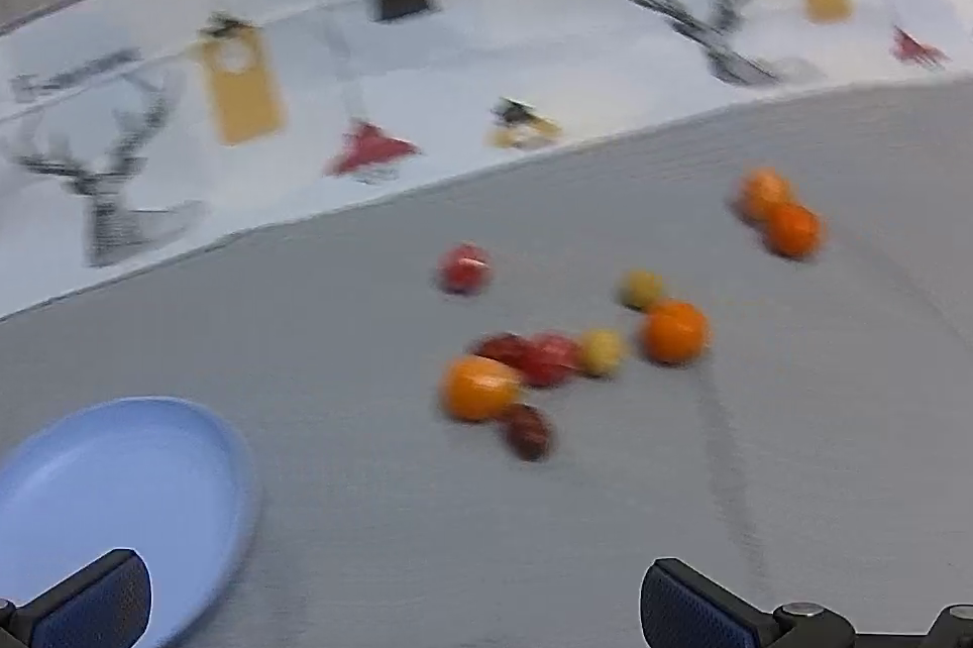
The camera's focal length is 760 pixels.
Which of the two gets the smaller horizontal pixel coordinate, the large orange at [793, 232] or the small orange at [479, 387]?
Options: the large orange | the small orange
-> the small orange
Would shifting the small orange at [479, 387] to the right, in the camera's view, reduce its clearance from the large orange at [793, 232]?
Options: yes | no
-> yes
